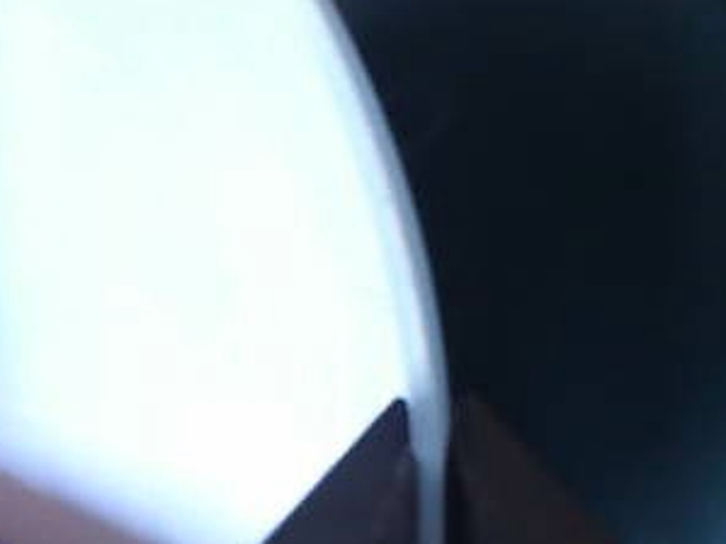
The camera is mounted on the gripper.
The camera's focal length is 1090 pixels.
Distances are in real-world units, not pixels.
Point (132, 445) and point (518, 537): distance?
9 centimeters
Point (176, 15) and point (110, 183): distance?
3 centimeters
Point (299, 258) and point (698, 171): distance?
7 centimeters
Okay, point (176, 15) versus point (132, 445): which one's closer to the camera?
point (176, 15)
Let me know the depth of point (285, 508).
15 centimeters
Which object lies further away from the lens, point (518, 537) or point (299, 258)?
point (299, 258)
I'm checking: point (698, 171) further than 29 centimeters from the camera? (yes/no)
no
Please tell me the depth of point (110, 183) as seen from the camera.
16 centimeters
